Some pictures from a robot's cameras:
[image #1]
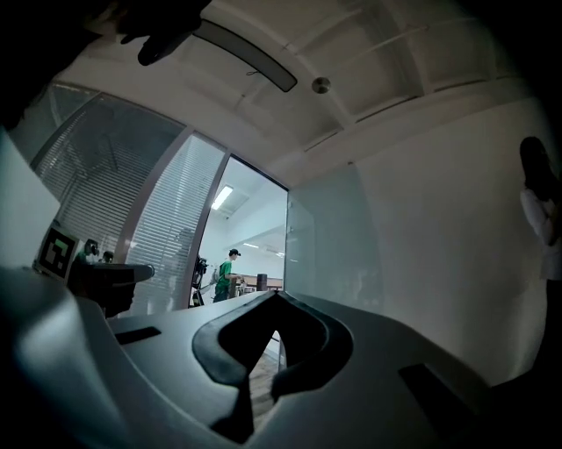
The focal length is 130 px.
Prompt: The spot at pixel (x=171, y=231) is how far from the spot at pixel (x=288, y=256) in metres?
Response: 1.094

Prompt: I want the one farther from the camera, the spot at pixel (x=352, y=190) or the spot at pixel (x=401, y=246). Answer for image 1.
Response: spot at pixel (x=352, y=190)

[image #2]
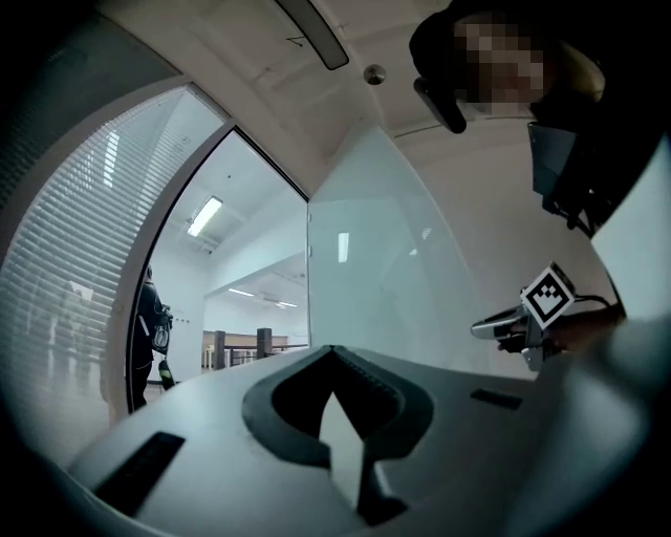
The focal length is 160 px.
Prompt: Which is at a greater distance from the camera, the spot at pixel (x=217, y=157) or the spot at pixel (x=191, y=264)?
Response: spot at pixel (x=191, y=264)

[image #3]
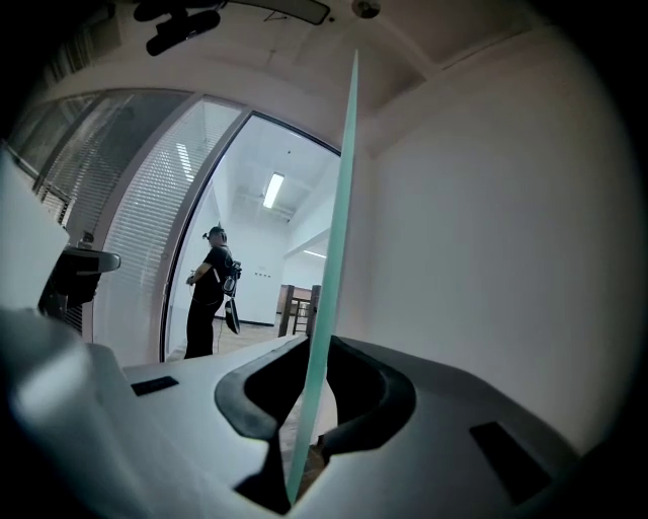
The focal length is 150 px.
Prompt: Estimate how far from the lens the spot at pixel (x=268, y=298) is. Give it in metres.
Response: 4.294

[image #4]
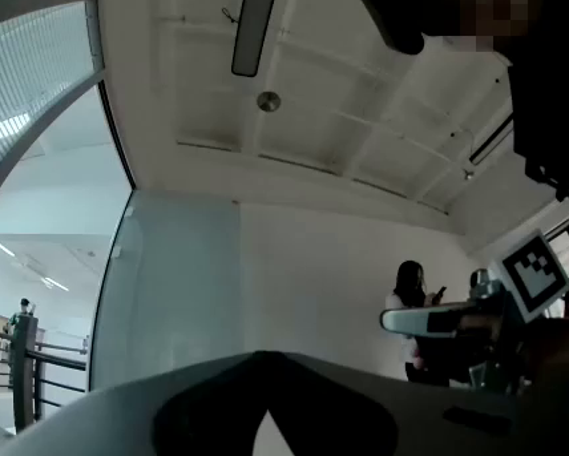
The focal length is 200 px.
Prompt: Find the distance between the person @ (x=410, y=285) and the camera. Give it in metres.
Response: 1.436

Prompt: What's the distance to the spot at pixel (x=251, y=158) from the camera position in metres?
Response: 2.790

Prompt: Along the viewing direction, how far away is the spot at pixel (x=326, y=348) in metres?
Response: 1.245

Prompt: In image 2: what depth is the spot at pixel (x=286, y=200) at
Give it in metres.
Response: 2.563

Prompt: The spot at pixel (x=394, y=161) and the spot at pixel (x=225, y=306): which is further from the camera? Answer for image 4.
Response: spot at pixel (x=394, y=161)

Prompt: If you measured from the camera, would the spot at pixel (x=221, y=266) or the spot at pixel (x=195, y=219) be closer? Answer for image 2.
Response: spot at pixel (x=195, y=219)

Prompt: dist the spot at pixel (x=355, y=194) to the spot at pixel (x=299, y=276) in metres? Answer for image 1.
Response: 0.938

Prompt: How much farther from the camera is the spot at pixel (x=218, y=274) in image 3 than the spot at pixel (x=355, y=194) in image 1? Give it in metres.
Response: 0.339

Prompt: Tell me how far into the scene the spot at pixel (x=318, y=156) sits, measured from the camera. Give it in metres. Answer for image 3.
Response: 2.686

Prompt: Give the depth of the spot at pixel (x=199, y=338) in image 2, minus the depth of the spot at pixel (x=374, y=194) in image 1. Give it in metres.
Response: 1.904

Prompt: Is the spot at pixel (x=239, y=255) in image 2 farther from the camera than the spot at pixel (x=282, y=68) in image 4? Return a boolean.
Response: True

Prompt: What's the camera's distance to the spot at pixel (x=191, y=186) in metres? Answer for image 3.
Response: 0.613

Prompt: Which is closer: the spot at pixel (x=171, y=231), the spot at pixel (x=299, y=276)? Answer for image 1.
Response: spot at pixel (x=171, y=231)

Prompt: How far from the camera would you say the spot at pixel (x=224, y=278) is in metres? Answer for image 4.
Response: 1.260

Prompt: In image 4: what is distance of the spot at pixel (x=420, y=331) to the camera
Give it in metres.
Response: 0.175

